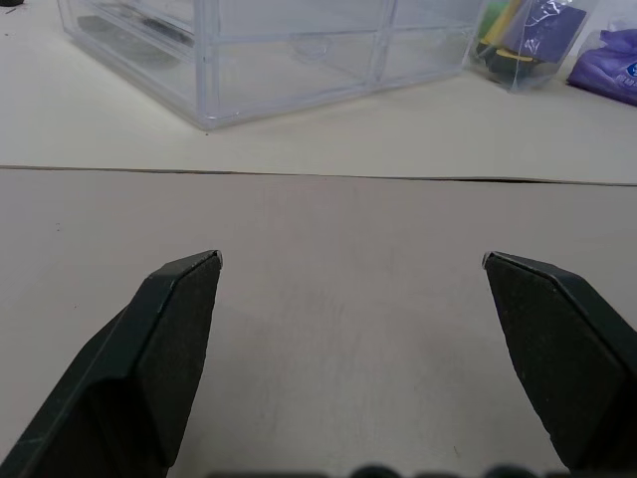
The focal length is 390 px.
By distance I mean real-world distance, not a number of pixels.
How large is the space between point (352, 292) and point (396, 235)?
38 millimetres

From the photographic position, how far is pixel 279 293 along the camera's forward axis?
127 mm

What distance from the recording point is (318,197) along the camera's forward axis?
0.170 meters

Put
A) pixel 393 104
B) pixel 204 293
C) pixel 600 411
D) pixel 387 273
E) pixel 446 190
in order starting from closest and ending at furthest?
pixel 600 411
pixel 204 293
pixel 387 273
pixel 446 190
pixel 393 104

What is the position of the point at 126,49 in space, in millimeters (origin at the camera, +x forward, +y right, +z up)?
(242, -119, 118)

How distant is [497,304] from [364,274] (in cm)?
5.2

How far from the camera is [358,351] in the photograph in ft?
0.382

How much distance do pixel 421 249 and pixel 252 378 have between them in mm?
83

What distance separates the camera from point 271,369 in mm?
107

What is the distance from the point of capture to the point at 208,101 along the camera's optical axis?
194 mm

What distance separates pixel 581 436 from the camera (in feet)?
0.214

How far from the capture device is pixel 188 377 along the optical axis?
0.075m

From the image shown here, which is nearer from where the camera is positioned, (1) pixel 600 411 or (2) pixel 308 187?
(1) pixel 600 411

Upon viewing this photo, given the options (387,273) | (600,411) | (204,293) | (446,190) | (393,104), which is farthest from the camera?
(393,104)

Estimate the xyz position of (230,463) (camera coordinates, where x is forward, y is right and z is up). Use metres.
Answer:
(0.088, -0.020, -0.051)

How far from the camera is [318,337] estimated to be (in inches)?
4.64

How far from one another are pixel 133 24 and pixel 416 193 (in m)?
0.184

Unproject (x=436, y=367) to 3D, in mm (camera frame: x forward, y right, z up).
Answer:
(115, 34, -38)

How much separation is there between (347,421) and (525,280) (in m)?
0.056

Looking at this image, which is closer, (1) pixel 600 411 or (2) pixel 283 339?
(1) pixel 600 411

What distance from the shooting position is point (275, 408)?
0.327 feet

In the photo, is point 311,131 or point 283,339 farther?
point 311,131

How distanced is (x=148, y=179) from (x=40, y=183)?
0.127 ft
